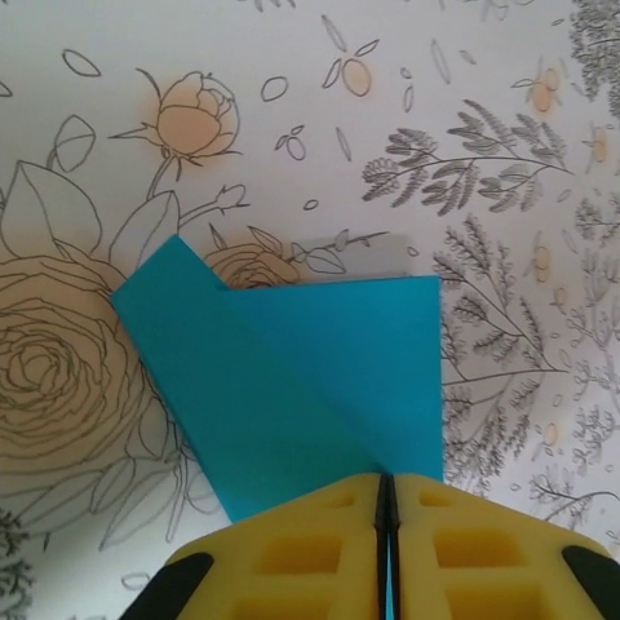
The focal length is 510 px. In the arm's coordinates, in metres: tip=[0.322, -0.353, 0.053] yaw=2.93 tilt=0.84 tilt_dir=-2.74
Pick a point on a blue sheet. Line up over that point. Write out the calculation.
Blue sheet: at (311, 375)
Where the gripper would land: (324, 470)
Offset right in the picture ≈ 0.004 m
Offset up in the picture ≈ 0.019 m
Picture right, in the arm's axes = (cos(yaw), sin(yaw)) = (cos(2.93), sin(2.93)) = (-0.978, 0.210)
Picture up, in the arm's axes = (-sin(yaw), cos(yaw)) = (-0.210, -0.978)
Move = offset right × picture right + offset up × picture up = 0.004 × (-0.978, 0.210) + 0.019 × (-0.210, -0.978) = (-0.008, -0.018) m
Goal = tip + move = (0.322, -0.353) + (-0.008, -0.018) = (0.314, -0.371) m
Length of the move = √((-0.008)² + (-0.018)²) = 0.01970 m
Lined up before the move (within 0.02 m)? 0.01970 < 0.02, so yes
